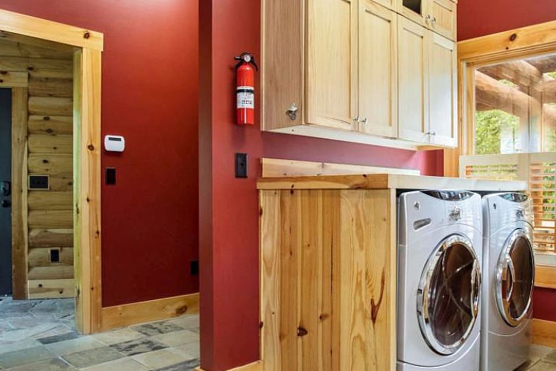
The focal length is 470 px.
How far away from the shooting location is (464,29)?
3355mm

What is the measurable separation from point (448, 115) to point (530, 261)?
1091 mm

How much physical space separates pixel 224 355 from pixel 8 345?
1737 mm

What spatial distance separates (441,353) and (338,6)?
164 centimetres

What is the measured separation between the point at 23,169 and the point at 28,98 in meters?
0.65

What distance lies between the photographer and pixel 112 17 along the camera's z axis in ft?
11.1

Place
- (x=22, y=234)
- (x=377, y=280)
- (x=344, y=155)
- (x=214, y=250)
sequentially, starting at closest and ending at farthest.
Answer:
(x=377, y=280) < (x=214, y=250) < (x=344, y=155) < (x=22, y=234)

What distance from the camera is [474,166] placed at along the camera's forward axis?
330 cm

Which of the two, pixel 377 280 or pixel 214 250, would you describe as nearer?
pixel 377 280

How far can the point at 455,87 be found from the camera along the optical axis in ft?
10.5

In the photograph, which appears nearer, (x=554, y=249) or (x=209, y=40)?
(x=209, y=40)

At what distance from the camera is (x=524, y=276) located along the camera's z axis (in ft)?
8.18

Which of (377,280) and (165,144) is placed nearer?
(377,280)

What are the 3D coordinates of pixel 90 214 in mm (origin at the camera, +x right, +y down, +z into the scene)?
(-1251, 197, 3260)

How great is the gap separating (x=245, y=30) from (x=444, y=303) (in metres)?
1.53

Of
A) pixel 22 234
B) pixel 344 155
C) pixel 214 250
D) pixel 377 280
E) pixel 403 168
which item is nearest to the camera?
pixel 377 280

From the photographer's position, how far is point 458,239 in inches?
77.7

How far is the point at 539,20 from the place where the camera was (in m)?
2.99

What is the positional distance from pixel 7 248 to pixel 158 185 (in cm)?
199

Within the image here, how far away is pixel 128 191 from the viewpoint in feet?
11.4

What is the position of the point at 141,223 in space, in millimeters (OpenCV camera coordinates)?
(-996, 284, 3531)

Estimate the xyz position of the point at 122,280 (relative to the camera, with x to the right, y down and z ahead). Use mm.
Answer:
(-1096, 677, 3402)

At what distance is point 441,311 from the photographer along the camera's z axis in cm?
191
